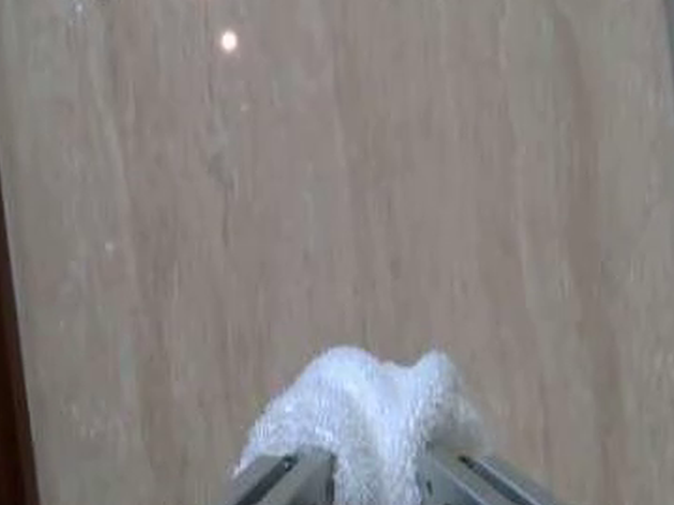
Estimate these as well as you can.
<question>Determine whether point (586, 151) is positioned at a distance of less than 100 centimetres from the camera.</question>
<answer>Yes.</answer>
<question>Can you tell how far point (656, 121) is from the camera? Roughly is fine.</question>
<answer>47 centimetres.</answer>
<question>Could you check if point (254, 117) is closer to the camera than 30 centimetres?</question>
<answer>No.</answer>
<question>Find the distance between point (597, 224) and the camera. Roughly is fine.</question>
<answer>47 centimetres.</answer>
<question>Tell me the distance between the camera and point (507, 126). Roughly is fine.</question>
<answer>46 centimetres.</answer>
<question>How far is point (363, 260) from me, looking through this camera? Roughly is fine.</question>
<answer>45 centimetres.</answer>
